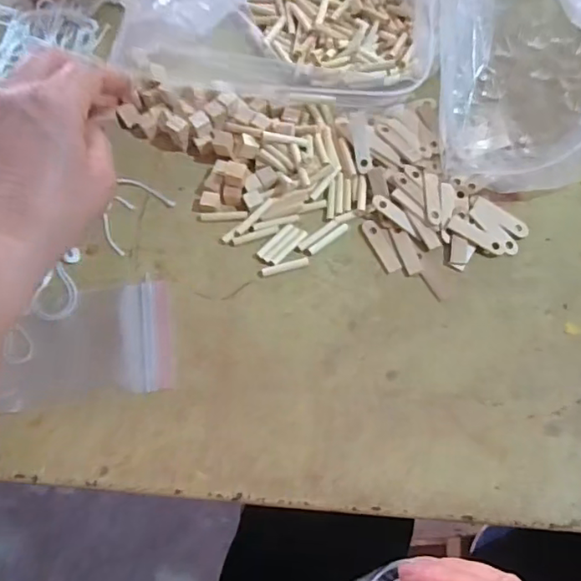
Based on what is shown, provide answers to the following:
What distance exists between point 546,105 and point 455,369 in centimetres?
20.4

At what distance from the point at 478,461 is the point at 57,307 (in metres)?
0.268

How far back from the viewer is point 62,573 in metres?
1.007

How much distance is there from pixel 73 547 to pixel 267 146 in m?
0.921

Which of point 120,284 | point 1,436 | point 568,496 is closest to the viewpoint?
point 568,496

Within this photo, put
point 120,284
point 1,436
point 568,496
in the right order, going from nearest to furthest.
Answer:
point 568,496, point 1,436, point 120,284

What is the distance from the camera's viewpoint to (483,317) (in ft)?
1.096

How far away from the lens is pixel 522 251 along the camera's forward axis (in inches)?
13.76

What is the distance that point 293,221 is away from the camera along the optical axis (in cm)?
37.1

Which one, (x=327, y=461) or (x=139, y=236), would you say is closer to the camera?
(x=327, y=461)

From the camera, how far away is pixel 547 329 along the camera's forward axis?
12.84 inches

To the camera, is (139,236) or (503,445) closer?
(503,445)

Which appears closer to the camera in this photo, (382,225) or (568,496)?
(568,496)

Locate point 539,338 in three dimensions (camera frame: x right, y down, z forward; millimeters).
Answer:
(152, 30, 325)

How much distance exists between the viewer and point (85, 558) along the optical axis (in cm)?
100.7

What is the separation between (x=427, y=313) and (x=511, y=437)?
3.51 inches

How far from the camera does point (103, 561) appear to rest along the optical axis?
100.0 cm

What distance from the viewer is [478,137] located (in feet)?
1.249

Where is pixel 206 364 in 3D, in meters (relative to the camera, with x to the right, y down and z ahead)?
(-0.048, 0.047, 0.342)

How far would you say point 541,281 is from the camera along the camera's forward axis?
1.117ft

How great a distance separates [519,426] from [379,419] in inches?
3.18

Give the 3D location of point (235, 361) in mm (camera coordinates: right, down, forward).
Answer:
(-30, 45, 340)

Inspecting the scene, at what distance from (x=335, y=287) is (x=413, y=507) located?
14.0 cm
